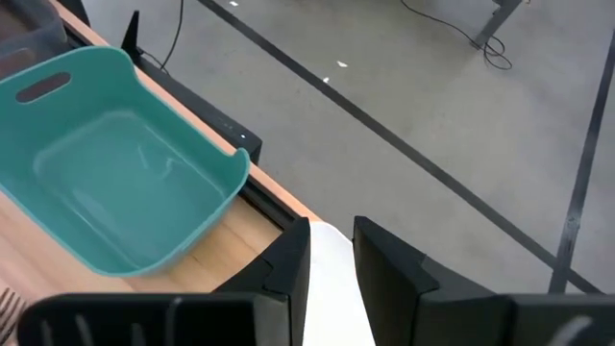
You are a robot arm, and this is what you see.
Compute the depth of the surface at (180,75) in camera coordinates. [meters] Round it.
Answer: about 1.5 m
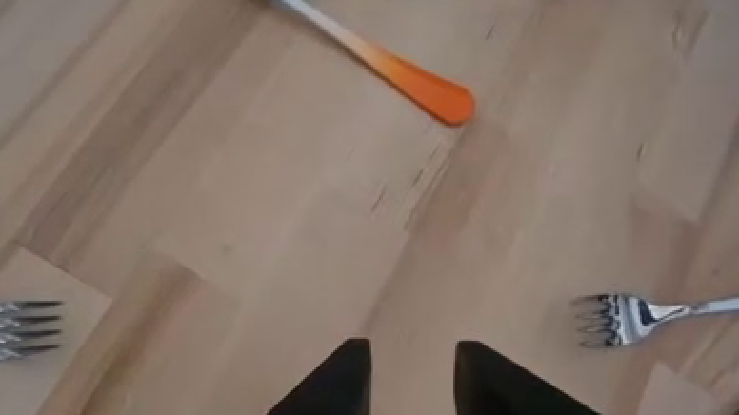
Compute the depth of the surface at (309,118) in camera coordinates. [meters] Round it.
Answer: about 0.3 m
